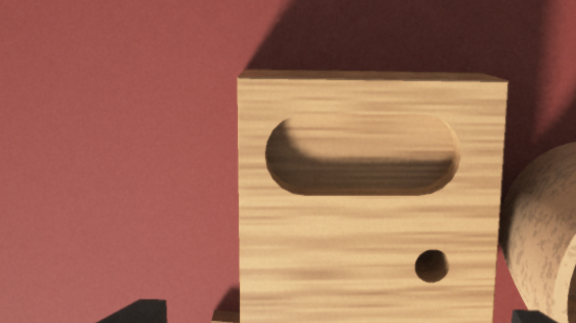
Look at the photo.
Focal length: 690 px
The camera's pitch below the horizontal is 78°.
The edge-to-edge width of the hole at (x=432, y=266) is 1 cm.
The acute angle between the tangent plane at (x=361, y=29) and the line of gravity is 90°.
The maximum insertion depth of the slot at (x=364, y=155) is 1 cm.
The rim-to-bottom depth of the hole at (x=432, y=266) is 2 cm.
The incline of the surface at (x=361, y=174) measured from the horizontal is 0°.
